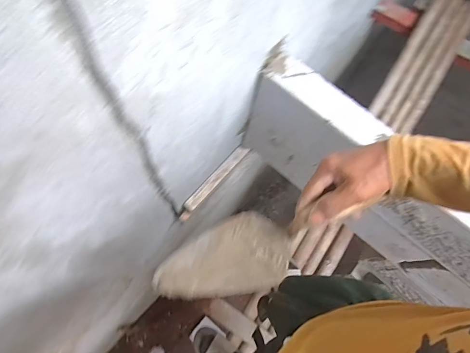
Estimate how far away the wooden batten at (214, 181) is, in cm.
106.7
